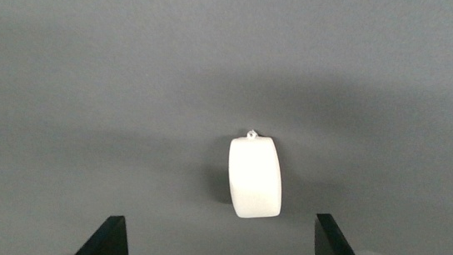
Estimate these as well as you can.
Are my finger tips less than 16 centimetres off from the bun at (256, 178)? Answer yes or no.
yes
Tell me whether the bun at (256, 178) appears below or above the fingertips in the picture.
above
